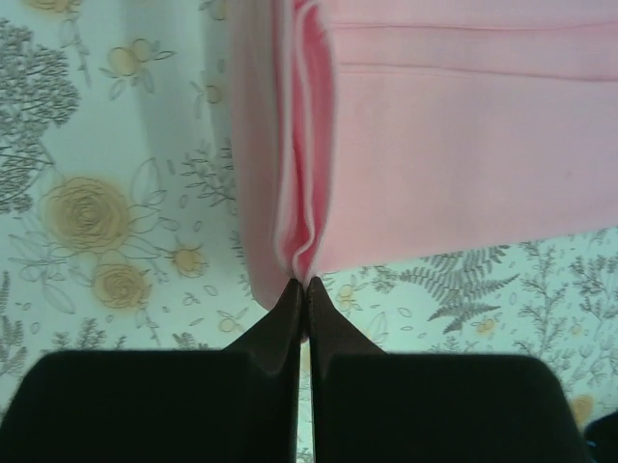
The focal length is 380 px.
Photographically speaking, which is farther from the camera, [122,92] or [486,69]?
[486,69]

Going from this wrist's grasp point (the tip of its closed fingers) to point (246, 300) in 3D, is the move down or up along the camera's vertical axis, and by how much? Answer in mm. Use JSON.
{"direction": "down", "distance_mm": 20}

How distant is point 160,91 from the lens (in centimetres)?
18.3

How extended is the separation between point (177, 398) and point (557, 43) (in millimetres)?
287

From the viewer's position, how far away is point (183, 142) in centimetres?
19.3

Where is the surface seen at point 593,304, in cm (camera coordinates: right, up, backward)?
(23.7, -5.7, -31.3)

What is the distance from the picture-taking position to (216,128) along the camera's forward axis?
195mm

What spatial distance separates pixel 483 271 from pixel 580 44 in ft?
0.509

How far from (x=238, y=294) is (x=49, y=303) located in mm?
99

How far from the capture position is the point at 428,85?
21.5 centimetres

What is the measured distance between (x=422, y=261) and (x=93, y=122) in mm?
207

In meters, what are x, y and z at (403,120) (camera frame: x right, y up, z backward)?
(0.054, 0.067, -0.218)

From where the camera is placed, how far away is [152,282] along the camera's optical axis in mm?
210

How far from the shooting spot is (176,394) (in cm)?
3.1

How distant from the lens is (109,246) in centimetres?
19.9

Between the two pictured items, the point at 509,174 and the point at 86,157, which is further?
the point at 509,174

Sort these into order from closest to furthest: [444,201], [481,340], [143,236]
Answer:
[143,236], [444,201], [481,340]

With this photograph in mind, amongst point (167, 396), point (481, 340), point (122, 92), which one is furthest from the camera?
point (481, 340)

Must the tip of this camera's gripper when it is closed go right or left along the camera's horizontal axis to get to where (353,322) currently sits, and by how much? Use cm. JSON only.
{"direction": "right", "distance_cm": 3.1}

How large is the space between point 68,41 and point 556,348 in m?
0.395

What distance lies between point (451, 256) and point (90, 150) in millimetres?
224

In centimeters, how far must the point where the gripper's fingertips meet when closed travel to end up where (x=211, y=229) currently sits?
8.4

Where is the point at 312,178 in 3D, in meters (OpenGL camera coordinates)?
(0.001, 0.027, -0.182)

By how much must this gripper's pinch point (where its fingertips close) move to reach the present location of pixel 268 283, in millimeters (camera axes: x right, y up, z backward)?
(-21, -8, -65)

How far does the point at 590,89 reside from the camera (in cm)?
24.4

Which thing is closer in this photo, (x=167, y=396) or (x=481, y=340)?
(x=167, y=396)

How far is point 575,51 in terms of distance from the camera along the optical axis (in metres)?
0.233
